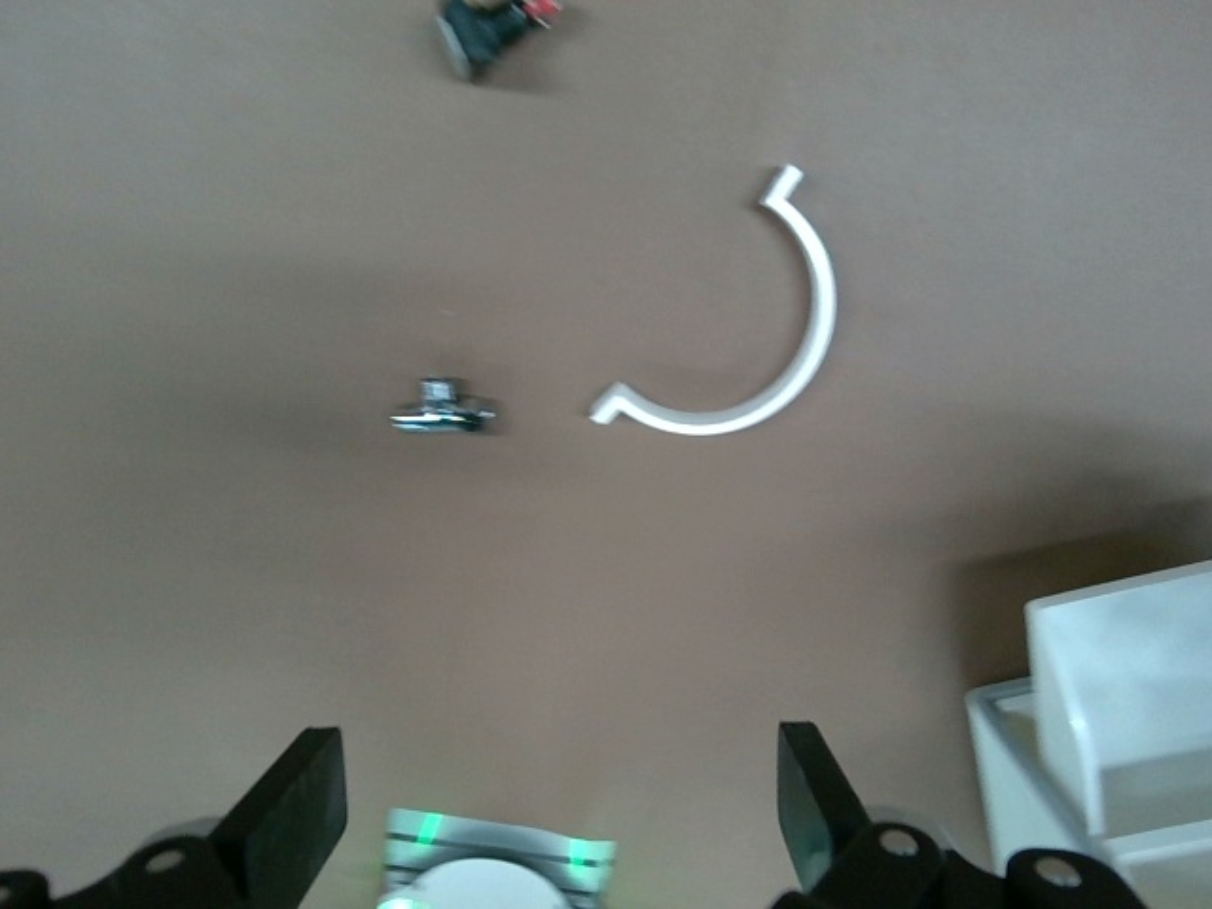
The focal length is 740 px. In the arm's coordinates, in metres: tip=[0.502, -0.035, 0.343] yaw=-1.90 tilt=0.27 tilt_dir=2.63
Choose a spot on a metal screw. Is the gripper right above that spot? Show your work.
Metal screw: pixel (1053, 870)
Going straight down, the gripper lands at: (620, 374)
Offset right in the image ≈ 0.072 m
Offset up in the image ≈ 0.032 m (as if seen from straight overhead; perspective puts the point's pixel below the landing spot)
Image right, in the arm's axes = (cos(yaw), sin(yaw)) = (cos(-1.90), sin(-1.90)) = (-0.323, -0.946)
Image up, in the arm's axes = (-sin(yaw), cos(yaw)) = (0.946, -0.323)
Move = offset right * image right + offset up * image up = 0.072 * (-0.323, -0.946) + 0.032 * (0.946, -0.323) = (0.007, -0.078) m
New position = tip + move = (0.502, -0.035) + (0.007, -0.078) = (0.509, -0.113) m
Length of the move = sqrt(0.007^2 + (-0.078)^2) = 0.078 m
Lined up (within 0.02 m)? 0.078 >= 0.02, so no
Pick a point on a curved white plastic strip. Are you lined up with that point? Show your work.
Curved white plastic strip: pixel (620, 398)
Going straight down, the gripper lands at: (620, 374)
Offset right in the image ≈ 0.000 m
Offset up in the image ≈ -0.013 m
Image right, in the arm's axes = (cos(yaw), sin(yaw)) = (cos(-1.90), sin(-1.90)) = (-0.323, -0.946)
Image up, in the arm's axes = (-sin(yaw), cos(yaw)) = (0.946, -0.323)
Move = offset right * image right + offset up * image up = 0.000 * (-0.323, -0.946) + (-0.013) * (0.946, -0.323) = (-0.012, 0.004) m
New position = tip + move = (0.502, -0.035) + (-0.012, 0.004) = (0.490, -0.031) m
Length of the move = sqrt((-0.012)^2 + 0.004^2) = 0.013 m
Lined up (within 0.02 m)? 0.013 < 0.02, so yes
